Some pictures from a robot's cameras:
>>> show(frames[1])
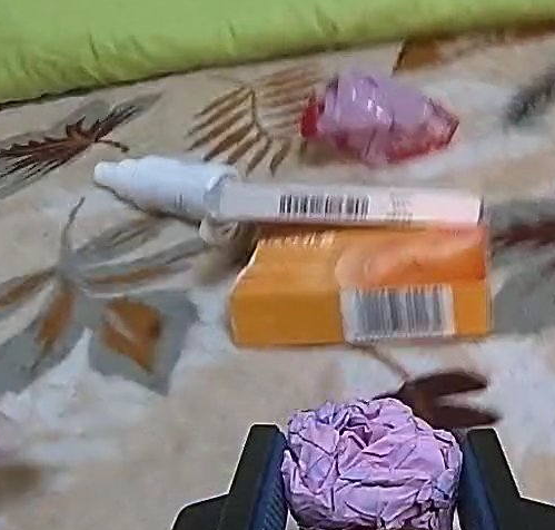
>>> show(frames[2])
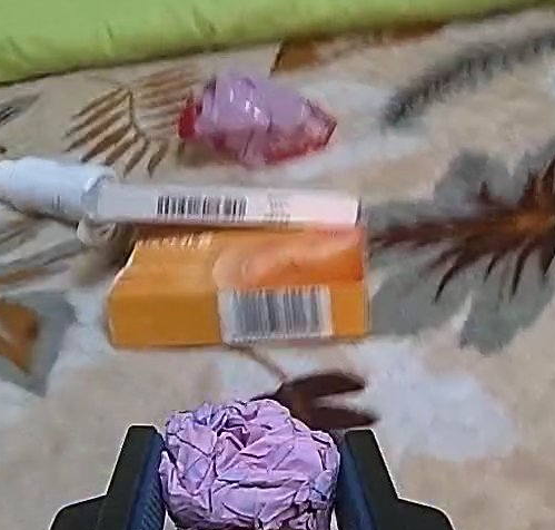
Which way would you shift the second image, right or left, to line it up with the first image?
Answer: Right
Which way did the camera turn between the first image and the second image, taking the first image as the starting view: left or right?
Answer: Right
